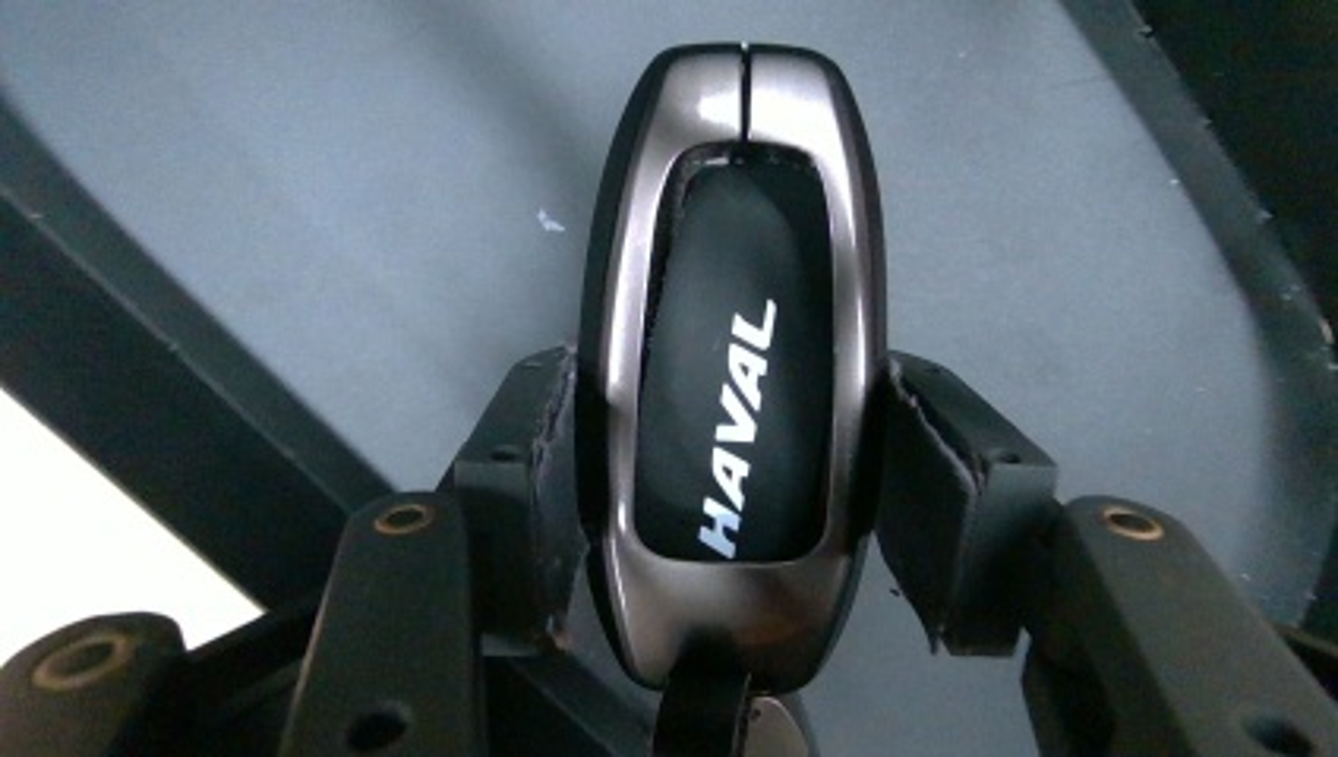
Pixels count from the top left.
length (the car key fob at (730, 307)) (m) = 0.073
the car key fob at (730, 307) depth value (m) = 0.082
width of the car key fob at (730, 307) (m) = 0.036
